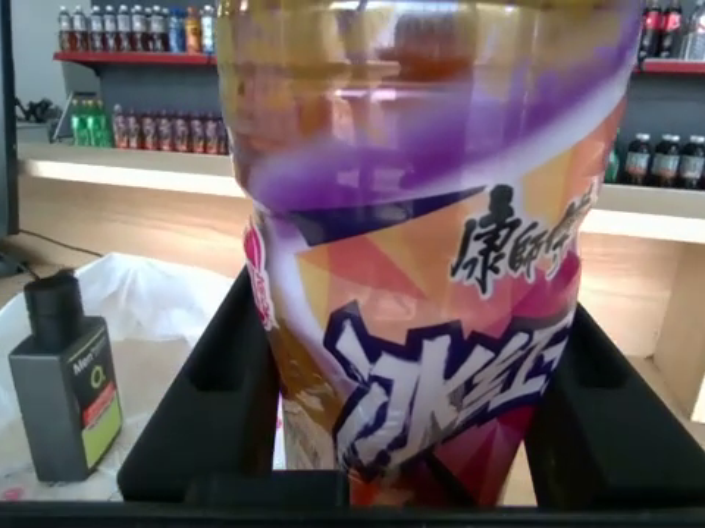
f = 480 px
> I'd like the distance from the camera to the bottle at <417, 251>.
0.063 meters.
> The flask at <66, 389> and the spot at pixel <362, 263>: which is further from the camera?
The flask at <66, 389>.
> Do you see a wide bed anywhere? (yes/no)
No.
